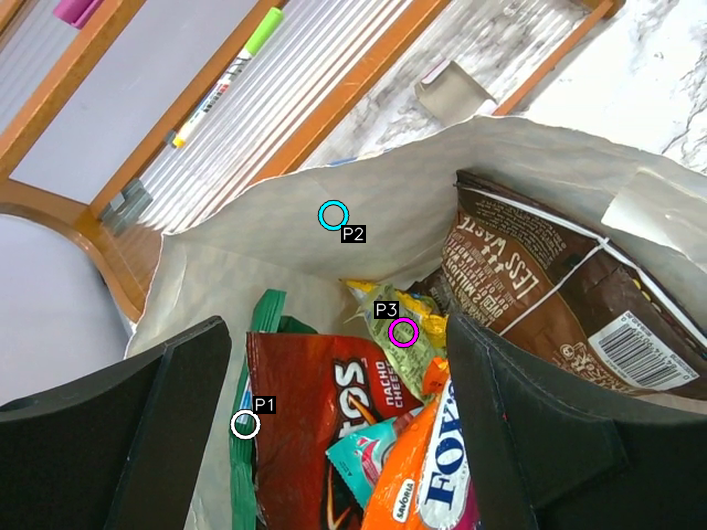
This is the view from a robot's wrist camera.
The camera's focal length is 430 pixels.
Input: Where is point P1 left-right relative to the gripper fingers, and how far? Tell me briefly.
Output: Close to 55 mm left.
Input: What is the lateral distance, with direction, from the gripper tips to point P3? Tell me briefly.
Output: Should be 44 mm right.
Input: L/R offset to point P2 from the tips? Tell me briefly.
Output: It's 6 mm left.
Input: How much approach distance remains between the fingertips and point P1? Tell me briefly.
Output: About 8 mm.
